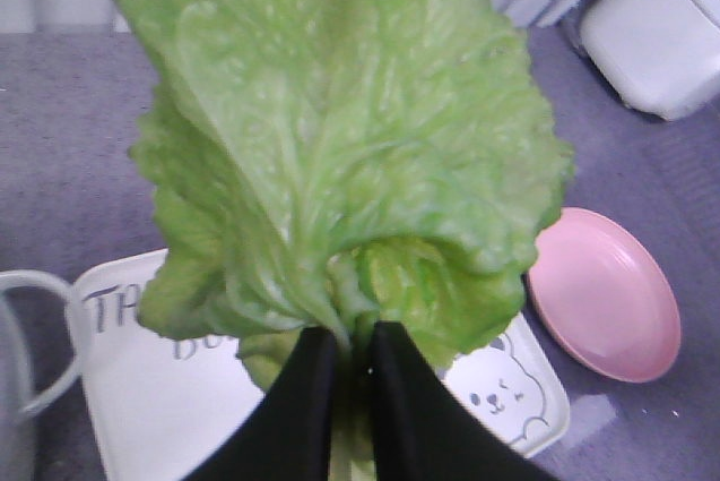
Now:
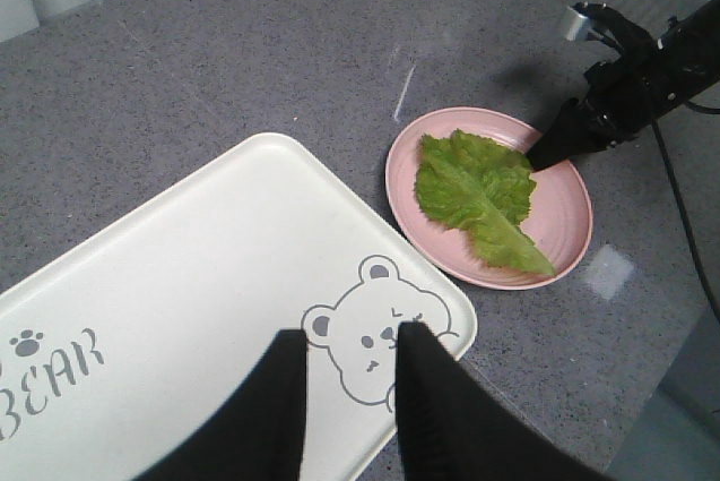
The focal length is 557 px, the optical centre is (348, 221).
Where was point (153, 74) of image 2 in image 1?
hidden
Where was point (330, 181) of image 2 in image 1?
hidden
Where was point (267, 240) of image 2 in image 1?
hidden
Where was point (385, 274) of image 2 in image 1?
[498, 348]
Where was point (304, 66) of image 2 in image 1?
hidden
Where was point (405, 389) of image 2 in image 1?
on the gripper
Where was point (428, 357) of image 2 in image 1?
on the gripper
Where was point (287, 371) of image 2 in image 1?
on the gripper
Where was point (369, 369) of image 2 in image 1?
hidden
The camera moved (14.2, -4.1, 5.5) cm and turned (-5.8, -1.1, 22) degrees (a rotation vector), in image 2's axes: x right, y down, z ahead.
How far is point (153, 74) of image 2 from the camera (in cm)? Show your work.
In image 1: hidden, so can't triangulate
Depth by eye ≈ 53.5 cm
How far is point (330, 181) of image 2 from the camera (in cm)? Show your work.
In image 1: hidden, so can't triangulate
Depth by eye ≈ 49.9 cm
